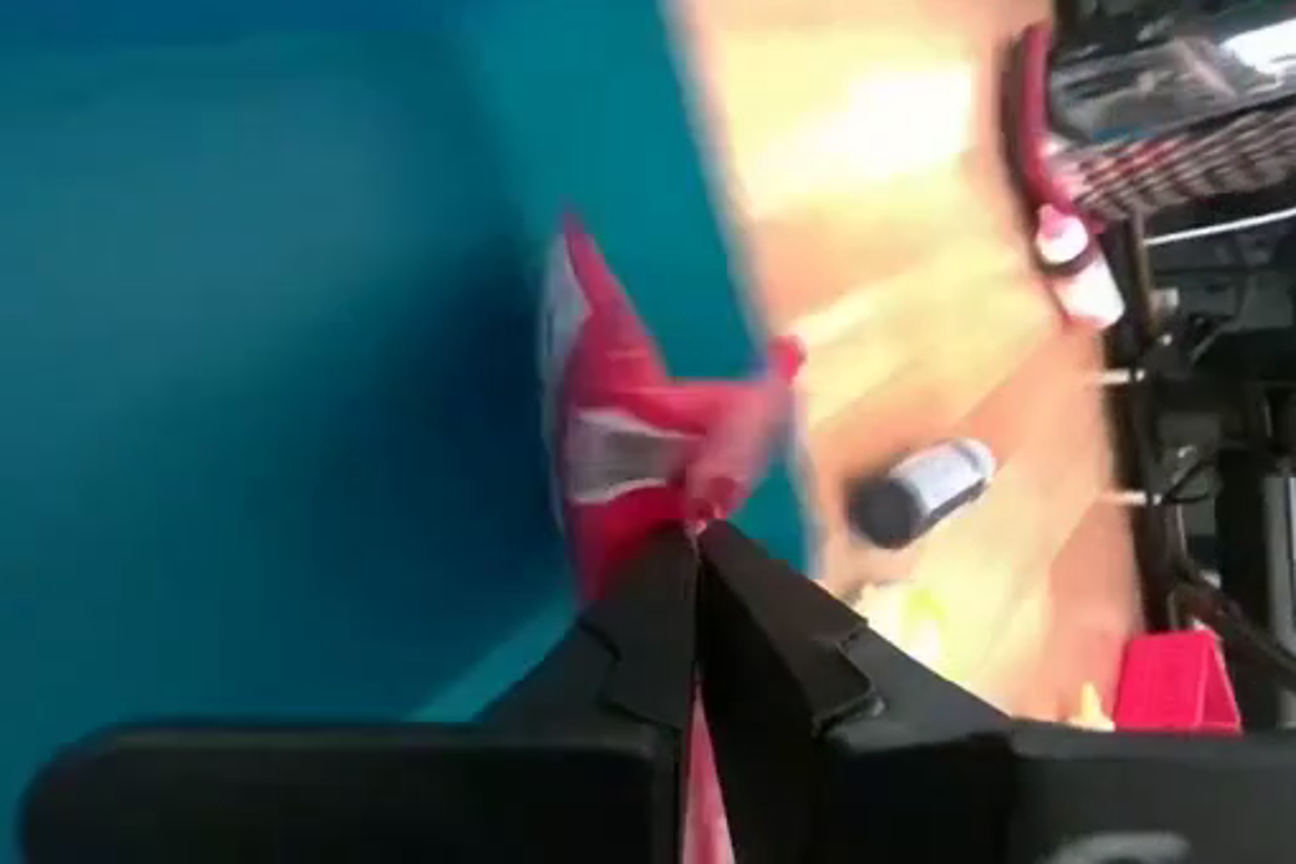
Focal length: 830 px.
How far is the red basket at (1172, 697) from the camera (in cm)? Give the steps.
True size ~ 8.2 cm
Edge pixels: (1120, 679), (1229, 682)
Size in the image = sqrt((1229 - 1120)**2 + (682 - 679)**2) = 109 px
Depth = focal length * true size / size in the image = 830 * 8.2 / 109 = 62.4 cm
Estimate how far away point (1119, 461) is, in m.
0.69
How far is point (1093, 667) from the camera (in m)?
0.62
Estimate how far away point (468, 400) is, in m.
0.22
